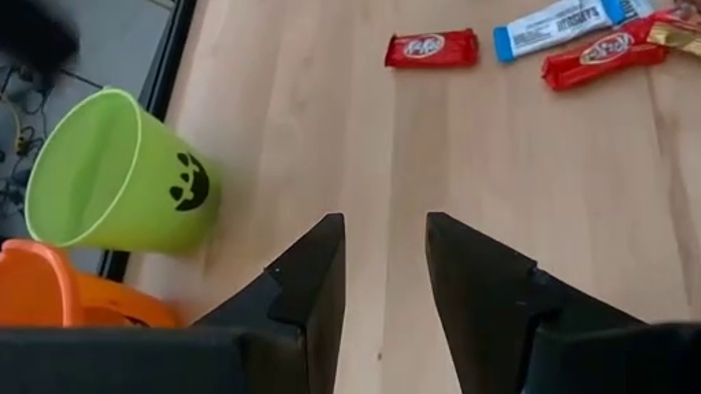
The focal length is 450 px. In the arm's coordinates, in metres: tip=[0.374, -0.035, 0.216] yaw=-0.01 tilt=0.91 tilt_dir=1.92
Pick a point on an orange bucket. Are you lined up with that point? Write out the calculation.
Orange bucket: pixel (28, 290)
Spot straight below the gripper: (500, 335)
Gap right in the image ≈ -0.357 m
Gap up in the image ≈ 0.041 m
Image right, in the arm's axes = (cos(yaw), sin(yaw)) = (cos(-0.01), sin(-0.01)) = (1.000, -0.010)
Image up, in the arm's axes = (-sin(yaw), cos(yaw)) = (0.010, 1.000)
Move = gap right × image right + gap up × image up = -0.357 × (1.000, -0.010) + 0.041 × (0.010, 1.000) = (-0.357, 0.045) m
Goal = tip + move = (0.374, -0.035) + (-0.357, 0.045) = (0.017, 0.010) m
Length of the move = √((-0.357)² + 0.045²) = 0.360 m
Lined up (within 0.02 m)? 0.360 ≥ 0.02, so no
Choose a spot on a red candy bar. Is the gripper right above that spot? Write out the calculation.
Red candy bar: pixel (441, 49)
Spot straight below the gripper: (500, 335)
Gap right in the image ≈ -0.009 m
Gap up in the image ≈ 0.228 m
Image right, in the arm's axes = (cos(yaw), sin(yaw)) = (cos(-0.01), sin(-0.01)) = (1.000, -0.010)
Image up, in the arm's axes = (-sin(yaw), cos(yaw)) = (0.010, 1.000)
Move = gap right × image right + gap up × image up = -0.009 × (1.000, -0.010) + 0.228 × (0.010, 1.000) = (-0.007, 0.228) m
Goal = tip + move = (0.374, -0.035) + (-0.007, 0.228) = (0.367, 0.193) m
Length of the move = √((-0.007)² + 0.228²) = 0.228 m
Lined up (within 0.02 m)? 0.228 ≥ 0.02, so no
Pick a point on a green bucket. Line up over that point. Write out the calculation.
Green bucket: pixel (122, 214)
Spot straight below the gripper: (500, 335)
Gap right in the image ≈ -0.261 m
Gap up in the image ≈ 0.093 m
Image right, in the arm's axes = (cos(yaw), sin(yaw)) = (cos(-0.01), sin(-0.01)) = (1.000, -0.010)
Image up, in the arm's axes = (-sin(yaw), cos(yaw)) = (0.010, 1.000)
Move = gap right × image right + gap up × image up = -0.261 × (1.000, -0.010) + 0.093 × (0.010, 1.000) = (-0.260, 0.096) m
Goal = tip + move = (0.374, -0.035) + (-0.260, 0.096) = (0.114, 0.061) m
Length of the move = √((-0.260)² + 0.096²) = 0.277 m
Already lined up (within 0.02 m)? 0.277 ≥ 0.02, so no
